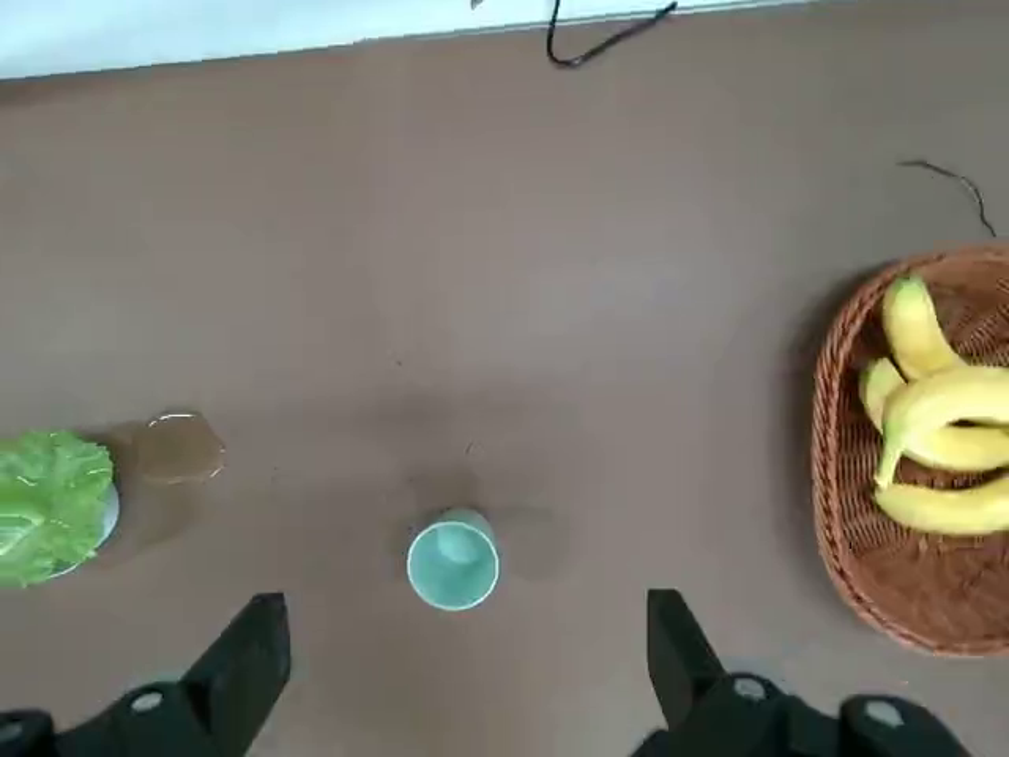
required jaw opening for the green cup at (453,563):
8.2 centimeters
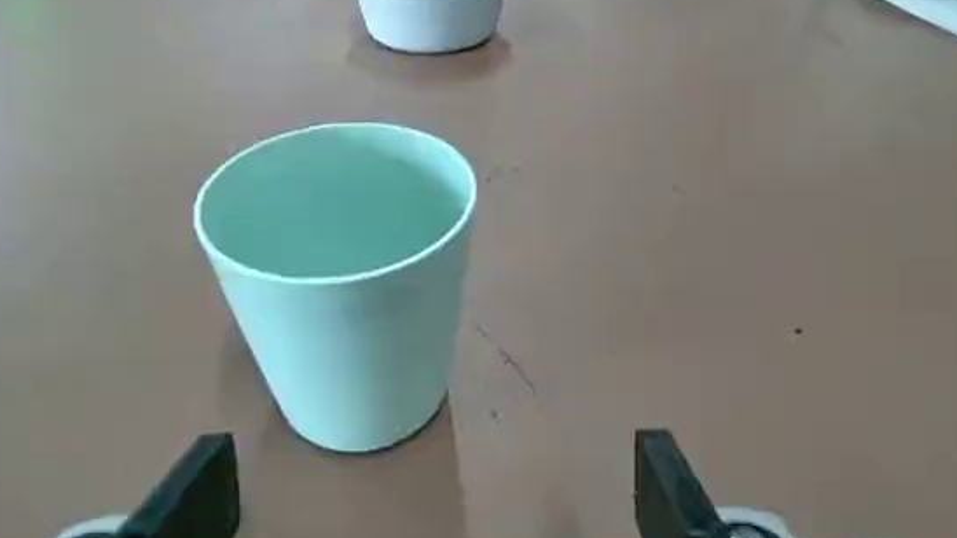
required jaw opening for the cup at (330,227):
6.8 centimeters
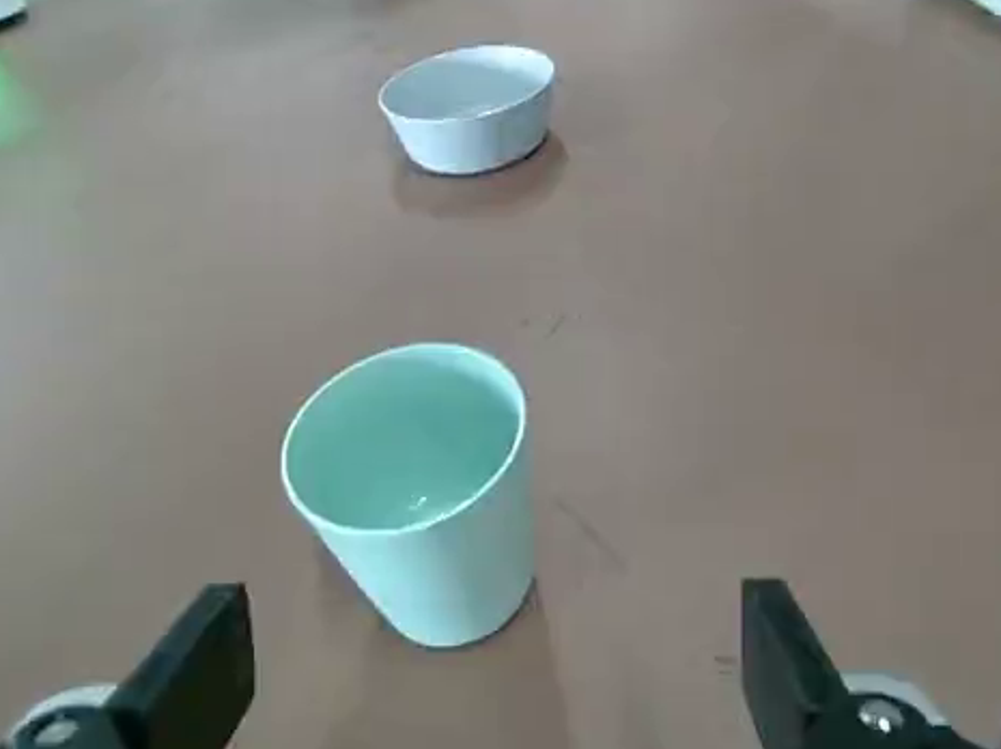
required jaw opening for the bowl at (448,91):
11.1 centimeters
